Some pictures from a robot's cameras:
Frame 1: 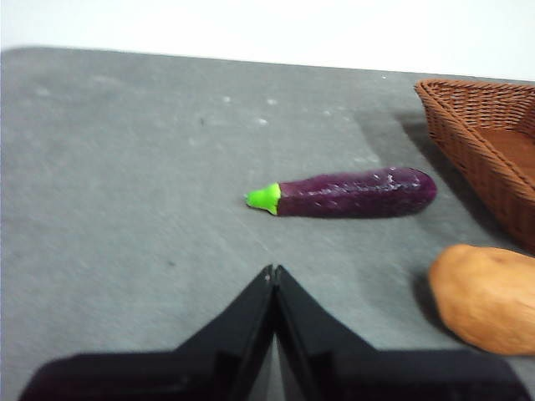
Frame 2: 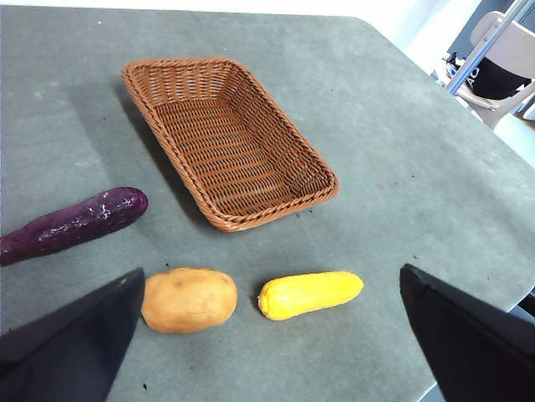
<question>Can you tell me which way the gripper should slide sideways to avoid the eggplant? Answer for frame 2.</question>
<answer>right</answer>
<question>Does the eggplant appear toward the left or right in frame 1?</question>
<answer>right</answer>
